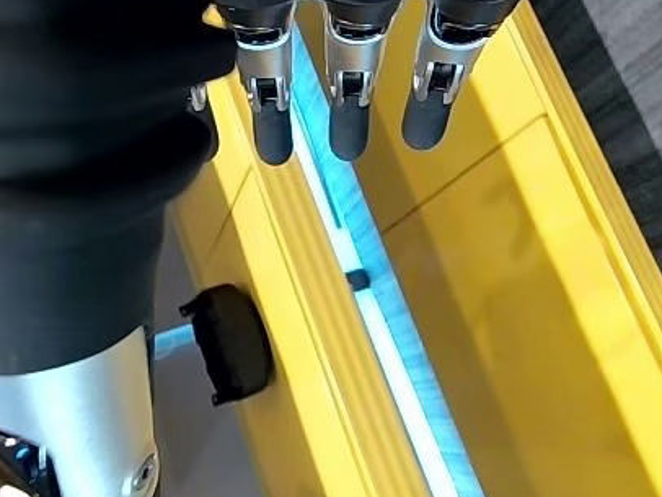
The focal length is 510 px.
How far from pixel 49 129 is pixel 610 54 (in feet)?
2.473

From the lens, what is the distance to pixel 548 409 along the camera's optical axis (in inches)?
25.76

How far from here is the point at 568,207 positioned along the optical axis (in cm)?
54.6

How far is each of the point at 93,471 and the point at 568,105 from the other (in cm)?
57.1

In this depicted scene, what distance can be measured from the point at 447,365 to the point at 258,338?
0.445 m

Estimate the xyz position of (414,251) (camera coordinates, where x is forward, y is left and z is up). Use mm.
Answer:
(819, -134, -5)

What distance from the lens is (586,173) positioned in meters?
0.522

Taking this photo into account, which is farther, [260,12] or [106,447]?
[260,12]

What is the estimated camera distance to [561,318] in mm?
595

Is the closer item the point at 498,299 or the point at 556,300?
the point at 556,300

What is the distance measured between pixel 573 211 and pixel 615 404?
0.708ft

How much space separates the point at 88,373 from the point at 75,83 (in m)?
0.039

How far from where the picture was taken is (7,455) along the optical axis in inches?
2.83

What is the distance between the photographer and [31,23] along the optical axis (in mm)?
44

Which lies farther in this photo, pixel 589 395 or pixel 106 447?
pixel 589 395

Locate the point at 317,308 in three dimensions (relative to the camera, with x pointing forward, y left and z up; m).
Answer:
(0.366, 0.010, -0.043)

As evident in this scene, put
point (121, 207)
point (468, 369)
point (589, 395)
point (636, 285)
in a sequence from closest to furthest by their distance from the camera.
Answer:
point (121, 207), point (636, 285), point (589, 395), point (468, 369)

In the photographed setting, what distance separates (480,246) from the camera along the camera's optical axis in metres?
0.681

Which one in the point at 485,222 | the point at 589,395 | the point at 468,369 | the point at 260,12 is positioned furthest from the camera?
the point at 468,369

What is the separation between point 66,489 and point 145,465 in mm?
12

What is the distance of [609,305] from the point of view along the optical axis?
0.535 metres

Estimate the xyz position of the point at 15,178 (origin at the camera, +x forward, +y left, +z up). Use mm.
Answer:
(50, 31, 7)

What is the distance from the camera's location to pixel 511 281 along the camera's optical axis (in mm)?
648
